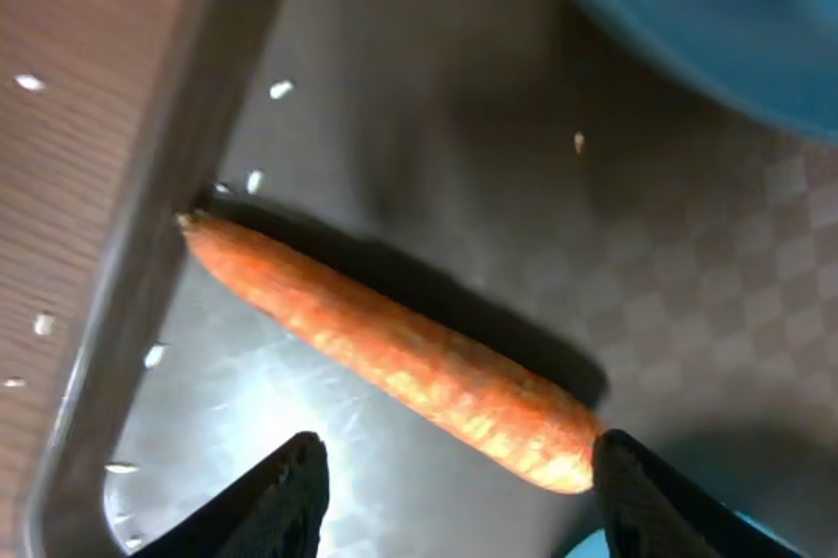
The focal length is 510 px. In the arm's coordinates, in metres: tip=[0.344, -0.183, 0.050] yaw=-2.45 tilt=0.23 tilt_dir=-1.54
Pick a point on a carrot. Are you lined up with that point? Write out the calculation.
Carrot: pixel (474, 392)
Going straight down, the gripper lands at: (431, 374)
Offset right in the picture ≈ 0.011 m
Offset up in the picture ≈ -0.006 m
Picture right, in the arm's axes = (cos(yaw), sin(yaw)) = (cos(-2.45), sin(-2.45)) = (-0.770, -0.638)
Picture up, in the arm's axes = (-sin(yaw), cos(yaw)) = (0.638, -0.770)
Move = offset right * picture right + offset up * picture up = 0.011 * (-0.770, -0.638) + (-0.006) * (0.638, -0.770) = (-0.012, -0.002) m
Goal = tip + move = (0.344, -0.183) + (-0.012, -0.002) = (0.332, -0.185) m
Distance to move = sqrt((-0.012)^2 + (-0.002)^2) = 0.012 m
Lined up (within 0.02 m)? 0.012 < 0.02, so yes
